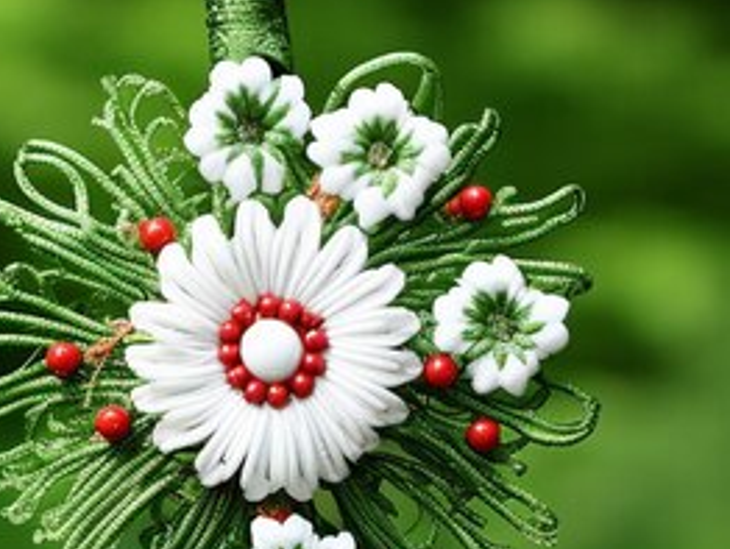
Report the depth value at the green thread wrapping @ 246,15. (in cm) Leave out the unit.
55.5
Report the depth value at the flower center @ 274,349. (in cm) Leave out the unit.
54.3
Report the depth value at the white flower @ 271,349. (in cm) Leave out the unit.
54.3
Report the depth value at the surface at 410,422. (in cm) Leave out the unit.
55.8
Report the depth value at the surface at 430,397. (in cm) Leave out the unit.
55.8
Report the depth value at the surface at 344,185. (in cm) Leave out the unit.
54.5
